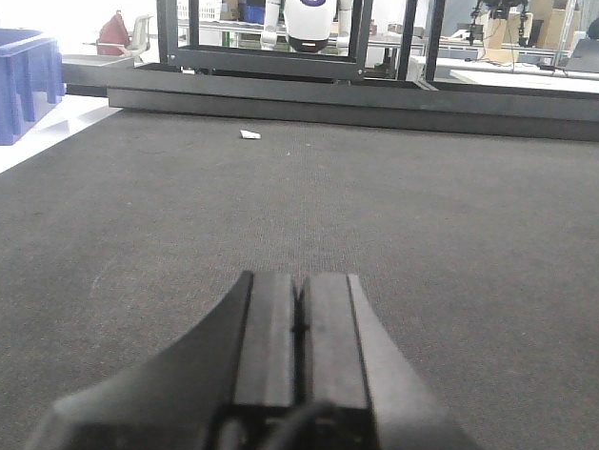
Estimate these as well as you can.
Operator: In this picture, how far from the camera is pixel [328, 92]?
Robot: 92.6 centimetres
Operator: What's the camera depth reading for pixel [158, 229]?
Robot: 46.9 centimetres
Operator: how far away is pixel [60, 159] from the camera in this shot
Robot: 64.7 centimetres
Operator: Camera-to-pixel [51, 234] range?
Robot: 44.4 centimetres
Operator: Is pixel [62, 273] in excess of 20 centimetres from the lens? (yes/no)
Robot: Yes
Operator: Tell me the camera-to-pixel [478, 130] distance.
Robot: 95.1 centimetres
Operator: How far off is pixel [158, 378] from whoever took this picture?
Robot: 7.4 centimetres
